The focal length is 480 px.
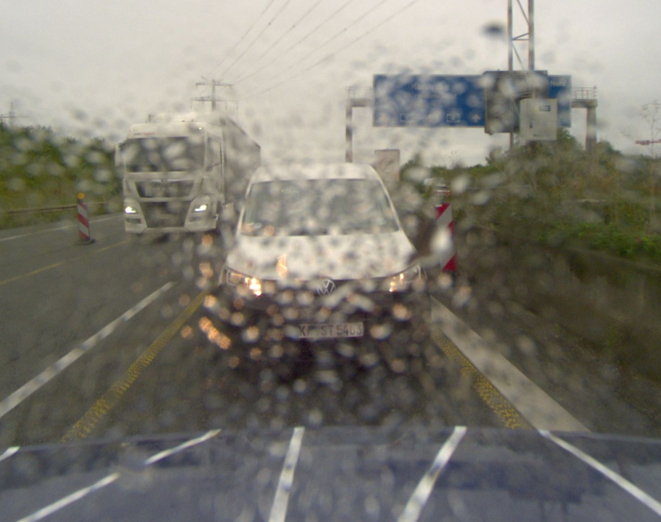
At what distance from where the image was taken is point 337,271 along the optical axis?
3.96m

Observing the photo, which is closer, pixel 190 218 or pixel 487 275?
pixel 487 275

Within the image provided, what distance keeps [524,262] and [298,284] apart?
11.4 feet

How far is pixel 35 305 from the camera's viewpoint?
22.8 ft

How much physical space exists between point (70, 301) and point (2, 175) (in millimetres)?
29533

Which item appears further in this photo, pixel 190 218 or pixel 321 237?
pixel 190 218

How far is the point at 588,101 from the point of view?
127 feet

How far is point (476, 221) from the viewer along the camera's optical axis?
26.8ft

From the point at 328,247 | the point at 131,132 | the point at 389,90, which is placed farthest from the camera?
the point at 389,90

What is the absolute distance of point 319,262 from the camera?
4054mm

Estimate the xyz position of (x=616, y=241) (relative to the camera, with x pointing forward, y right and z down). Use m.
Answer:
(6.04, 3.44, -0.27)

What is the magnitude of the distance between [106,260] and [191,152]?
4.99 meters

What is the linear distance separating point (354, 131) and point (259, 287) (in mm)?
36044

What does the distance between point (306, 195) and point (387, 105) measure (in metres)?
34.9

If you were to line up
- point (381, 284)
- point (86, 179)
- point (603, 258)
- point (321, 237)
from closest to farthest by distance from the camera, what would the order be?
point (381, 284), point (603, 258), point (321, 237), point (86, 179)

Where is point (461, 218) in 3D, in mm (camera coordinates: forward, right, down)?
(9332, 2488, -859)

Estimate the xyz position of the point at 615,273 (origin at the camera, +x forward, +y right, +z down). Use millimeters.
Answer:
(4654, 2616, 90)

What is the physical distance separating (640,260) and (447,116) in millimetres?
36384

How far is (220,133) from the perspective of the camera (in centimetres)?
1472

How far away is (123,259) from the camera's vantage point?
1106 centimetres

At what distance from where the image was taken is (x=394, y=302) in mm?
3530

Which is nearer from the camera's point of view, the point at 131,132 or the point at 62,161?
the point at 131,132

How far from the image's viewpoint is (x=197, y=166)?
12.7m
